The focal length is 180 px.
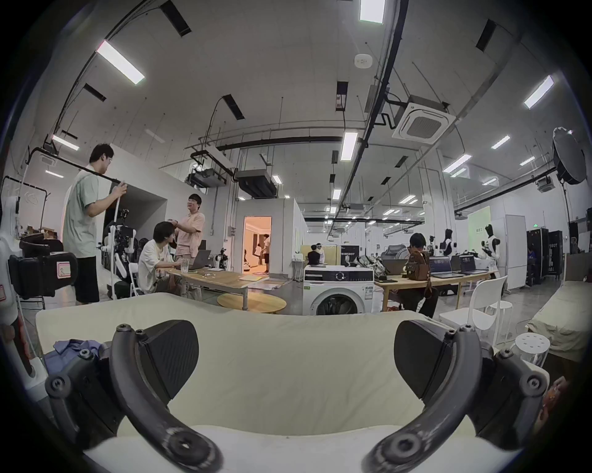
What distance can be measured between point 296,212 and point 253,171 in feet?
8.13

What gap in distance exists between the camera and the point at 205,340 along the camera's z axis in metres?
0.60

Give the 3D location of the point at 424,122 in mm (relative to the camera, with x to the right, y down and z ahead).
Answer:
(2292, -2056, 2131)

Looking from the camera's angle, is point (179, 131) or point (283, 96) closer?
point (283, 96)

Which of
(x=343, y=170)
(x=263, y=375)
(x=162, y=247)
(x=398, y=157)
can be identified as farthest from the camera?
(x=343, y=170)

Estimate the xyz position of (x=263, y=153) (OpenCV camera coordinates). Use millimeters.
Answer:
(-1298, -3374, 6489)

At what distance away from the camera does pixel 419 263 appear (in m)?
1.28

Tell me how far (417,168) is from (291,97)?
551.8 centimetres

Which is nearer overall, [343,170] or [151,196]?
[151,196]

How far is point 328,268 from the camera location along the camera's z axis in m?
1.42

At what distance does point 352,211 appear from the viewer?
7.94 meters

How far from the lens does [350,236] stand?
7.72m

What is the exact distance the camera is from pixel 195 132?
16.530 ft

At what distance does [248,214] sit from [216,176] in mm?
1912

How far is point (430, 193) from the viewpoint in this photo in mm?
4972

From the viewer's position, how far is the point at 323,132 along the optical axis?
5.10 metres

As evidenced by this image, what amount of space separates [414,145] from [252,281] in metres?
7.20

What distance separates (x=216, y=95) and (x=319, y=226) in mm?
6512

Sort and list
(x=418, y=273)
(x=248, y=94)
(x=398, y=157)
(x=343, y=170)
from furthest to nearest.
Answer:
(x=343, y=170) → (x=398, y=157) → (x=248, y=94) → (x=418, y=273)

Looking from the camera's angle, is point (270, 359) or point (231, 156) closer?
point (270, 359)

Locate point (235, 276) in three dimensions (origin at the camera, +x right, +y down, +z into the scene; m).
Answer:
(-0.541, 0.358, 1.492)

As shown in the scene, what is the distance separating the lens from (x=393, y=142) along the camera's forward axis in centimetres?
522.4

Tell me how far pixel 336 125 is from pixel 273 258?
5.14 m
